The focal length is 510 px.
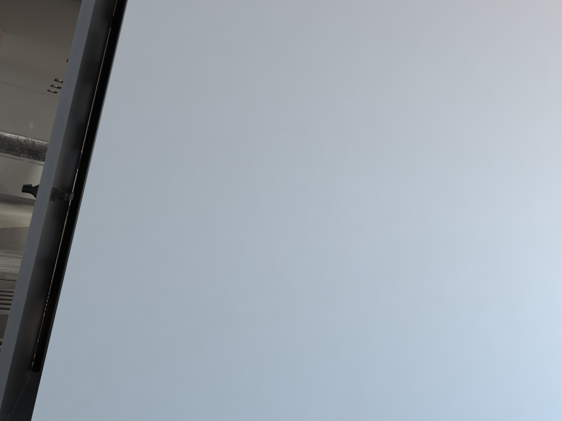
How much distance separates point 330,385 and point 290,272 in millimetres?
402

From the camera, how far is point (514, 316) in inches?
73.2

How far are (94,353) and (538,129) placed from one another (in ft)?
5.45

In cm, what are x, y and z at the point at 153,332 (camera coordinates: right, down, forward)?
(-35, 34, 147)

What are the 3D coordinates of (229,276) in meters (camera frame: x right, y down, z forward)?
(-0.15, 0.19, 1.52)

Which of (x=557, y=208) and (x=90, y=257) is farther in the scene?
(x=557, y=208)

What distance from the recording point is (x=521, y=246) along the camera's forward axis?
6.06ft

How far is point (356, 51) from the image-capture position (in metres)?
1.59

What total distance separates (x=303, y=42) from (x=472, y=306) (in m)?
1.09

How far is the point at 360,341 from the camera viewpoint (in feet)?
5.46

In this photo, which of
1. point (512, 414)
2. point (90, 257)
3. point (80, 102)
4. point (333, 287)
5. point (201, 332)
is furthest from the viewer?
point (80, 102)

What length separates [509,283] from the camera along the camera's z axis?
1.84 m

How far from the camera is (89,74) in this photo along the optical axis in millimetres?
2299

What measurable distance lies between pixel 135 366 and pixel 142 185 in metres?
0.50

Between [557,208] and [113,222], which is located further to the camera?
[557,208]

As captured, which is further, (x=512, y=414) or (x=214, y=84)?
(x=512, y=414)

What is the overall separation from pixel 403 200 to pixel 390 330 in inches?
17.3

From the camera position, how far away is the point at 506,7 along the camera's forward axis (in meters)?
1.75

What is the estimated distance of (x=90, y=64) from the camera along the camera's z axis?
225cm

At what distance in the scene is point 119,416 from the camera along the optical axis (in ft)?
4.77

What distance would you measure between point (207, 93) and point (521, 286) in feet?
4.37

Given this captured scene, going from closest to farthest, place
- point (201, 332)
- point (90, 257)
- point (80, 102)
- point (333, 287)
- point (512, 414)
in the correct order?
1. point (90, 257)
2. point (201, 332)
3. point (333, 287)
4. point (512, 414)
5. point (80, 102)

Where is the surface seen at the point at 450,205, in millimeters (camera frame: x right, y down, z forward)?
(590, -17, 1737)
